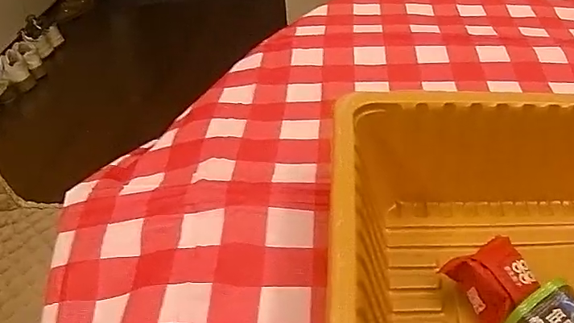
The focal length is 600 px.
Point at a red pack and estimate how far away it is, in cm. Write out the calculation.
Location: (493, 276)
Edge pixels: (469, 302), (525, 262)
Size in the image = sqrt((525 - 469)**2 + (302 - 262)**2) = 69 px
Actual size ~ 3.5 cm
Depth = focal length * actual size / size in the image = 600 * 3.5 / 69 = 30.4 cm
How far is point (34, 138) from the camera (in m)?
1.81
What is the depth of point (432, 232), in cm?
34.9
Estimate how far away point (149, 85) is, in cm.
202.1
